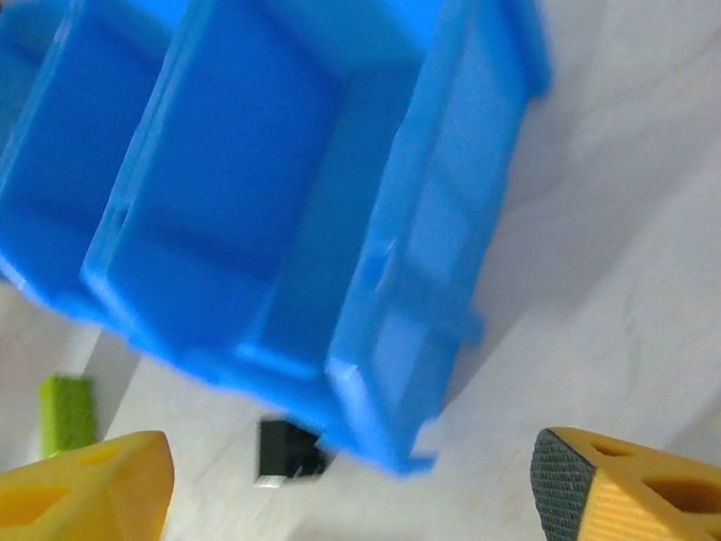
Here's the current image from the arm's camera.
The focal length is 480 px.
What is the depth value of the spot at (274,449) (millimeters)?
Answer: 239
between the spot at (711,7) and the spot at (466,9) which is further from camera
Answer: spot at (711,7)
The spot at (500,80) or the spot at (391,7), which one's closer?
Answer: spot at (500,80)
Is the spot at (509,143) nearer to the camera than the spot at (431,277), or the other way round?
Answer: spot at (431,277)
